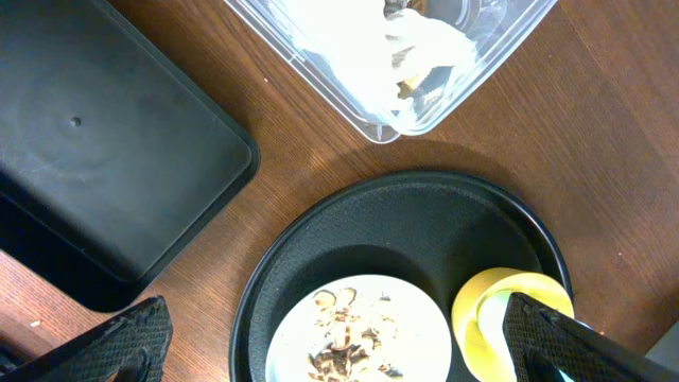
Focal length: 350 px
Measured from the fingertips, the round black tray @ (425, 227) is 0.267 m away.
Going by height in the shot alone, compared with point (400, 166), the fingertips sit lower.
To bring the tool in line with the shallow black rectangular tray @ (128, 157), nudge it left.
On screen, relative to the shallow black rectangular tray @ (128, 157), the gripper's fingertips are lower.
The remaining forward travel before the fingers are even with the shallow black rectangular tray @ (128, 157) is 0.203 m.
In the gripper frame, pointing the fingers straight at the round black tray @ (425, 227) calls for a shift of 0.086 m right and 0.113 m down.
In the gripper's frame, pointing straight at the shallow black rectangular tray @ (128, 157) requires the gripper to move down.
